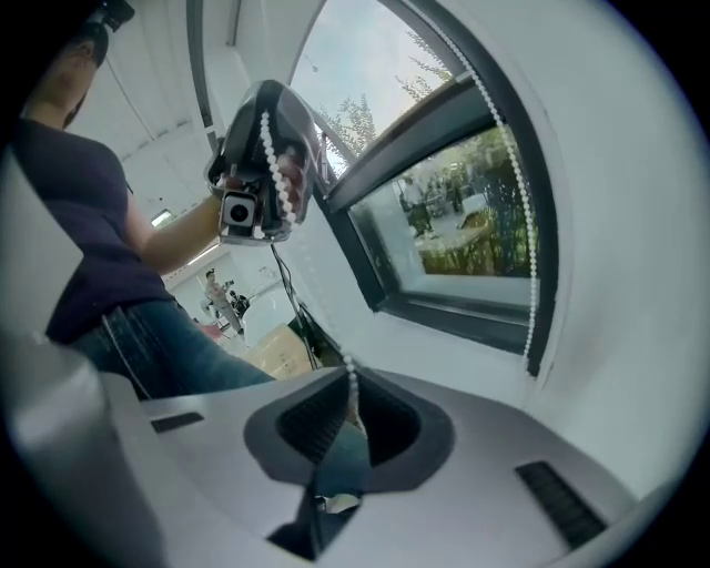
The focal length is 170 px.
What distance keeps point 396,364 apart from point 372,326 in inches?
11.70

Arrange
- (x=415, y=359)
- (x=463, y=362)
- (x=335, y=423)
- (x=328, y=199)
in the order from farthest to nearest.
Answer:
(x=328, y=199) > (x=415, y=359) > (x=463, y=362) > (x=335, y=423)

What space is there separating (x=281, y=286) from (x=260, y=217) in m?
2.486

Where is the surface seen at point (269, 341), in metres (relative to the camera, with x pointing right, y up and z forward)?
(-0.539, -0.335, 0.927)

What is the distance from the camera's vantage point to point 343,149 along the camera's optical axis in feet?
2.264

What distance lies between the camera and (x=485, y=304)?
0.532 m

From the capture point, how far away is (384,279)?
954 mm

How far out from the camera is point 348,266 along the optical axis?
83.7 centimetres

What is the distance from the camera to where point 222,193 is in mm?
135

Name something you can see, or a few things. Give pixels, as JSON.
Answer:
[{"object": "chain", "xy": [352, 387]}]

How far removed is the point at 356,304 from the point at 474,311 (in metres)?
0.553

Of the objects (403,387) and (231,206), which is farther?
(231,206)

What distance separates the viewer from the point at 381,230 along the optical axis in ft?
3.009

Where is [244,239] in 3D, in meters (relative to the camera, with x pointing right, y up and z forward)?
(-0.123, 0.052, 0.159)

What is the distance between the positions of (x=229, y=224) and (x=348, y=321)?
0.779 meters

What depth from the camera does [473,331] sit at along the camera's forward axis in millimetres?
487

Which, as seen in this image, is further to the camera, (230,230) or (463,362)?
(463,362)

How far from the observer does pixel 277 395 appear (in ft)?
0.214
